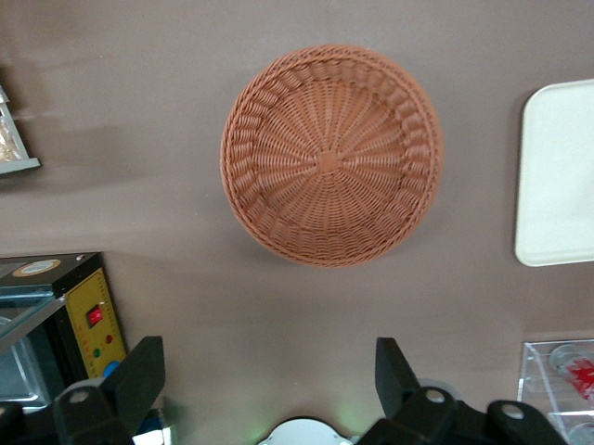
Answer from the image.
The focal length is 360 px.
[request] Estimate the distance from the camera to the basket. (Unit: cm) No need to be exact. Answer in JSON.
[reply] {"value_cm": 52}
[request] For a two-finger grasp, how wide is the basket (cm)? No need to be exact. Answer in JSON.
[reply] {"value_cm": 29}
